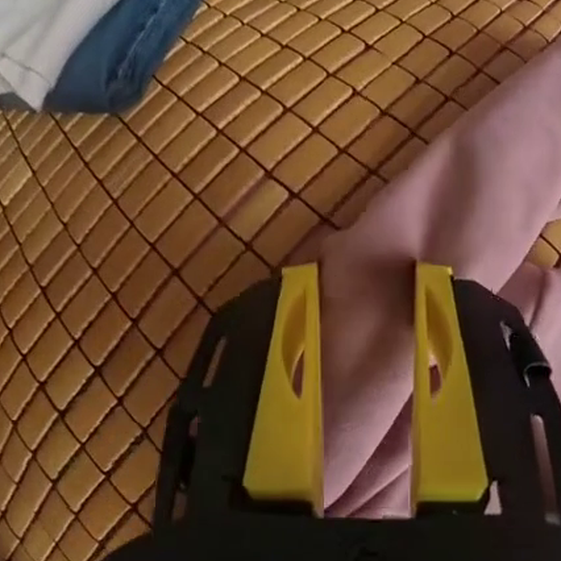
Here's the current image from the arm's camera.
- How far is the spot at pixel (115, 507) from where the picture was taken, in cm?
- 19.0 centimetres.
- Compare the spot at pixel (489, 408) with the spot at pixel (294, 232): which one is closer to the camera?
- The spot at pixel (489, 408).
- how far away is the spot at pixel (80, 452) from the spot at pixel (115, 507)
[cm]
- 3.8 centimetres.
